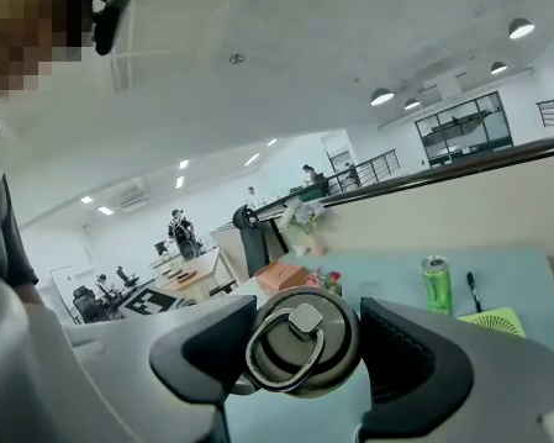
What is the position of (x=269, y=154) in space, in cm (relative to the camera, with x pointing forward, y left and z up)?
(527.9, 25.1, 194.6)

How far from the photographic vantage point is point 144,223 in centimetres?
493.0

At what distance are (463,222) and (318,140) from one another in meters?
5.138

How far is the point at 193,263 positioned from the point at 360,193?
227.4cm

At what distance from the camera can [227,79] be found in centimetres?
245.7

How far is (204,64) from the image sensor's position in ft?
7.058

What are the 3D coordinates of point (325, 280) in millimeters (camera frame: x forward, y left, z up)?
(476, -125, -161)

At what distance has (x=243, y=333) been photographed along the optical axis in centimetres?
10.0

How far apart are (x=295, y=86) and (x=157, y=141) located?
8.448 feet

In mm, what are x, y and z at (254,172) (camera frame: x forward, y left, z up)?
(5359, 670, 1433)

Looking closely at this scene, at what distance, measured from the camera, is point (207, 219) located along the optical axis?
16.337ft

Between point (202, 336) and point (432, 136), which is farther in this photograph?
point (432, 136)

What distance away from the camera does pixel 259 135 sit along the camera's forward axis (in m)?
3.274

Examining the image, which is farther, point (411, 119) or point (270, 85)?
point (411, 119)

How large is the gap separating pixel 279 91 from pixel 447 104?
5.237 meters

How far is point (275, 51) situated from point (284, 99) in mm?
911

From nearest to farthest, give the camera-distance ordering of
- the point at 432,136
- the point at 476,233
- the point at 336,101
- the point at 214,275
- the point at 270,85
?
the point at 476,233, the point at 214,275, the point at 270,85, the point at 336,101, the point at 432,136

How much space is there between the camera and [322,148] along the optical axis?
16.083 ft

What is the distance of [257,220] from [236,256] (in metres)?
1.091

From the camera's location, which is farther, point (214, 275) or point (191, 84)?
point (191, 84)

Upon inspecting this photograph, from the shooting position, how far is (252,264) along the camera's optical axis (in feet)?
4.399

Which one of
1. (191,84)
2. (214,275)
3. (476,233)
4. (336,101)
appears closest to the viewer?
(476,233)

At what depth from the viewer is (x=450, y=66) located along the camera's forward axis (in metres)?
2.655
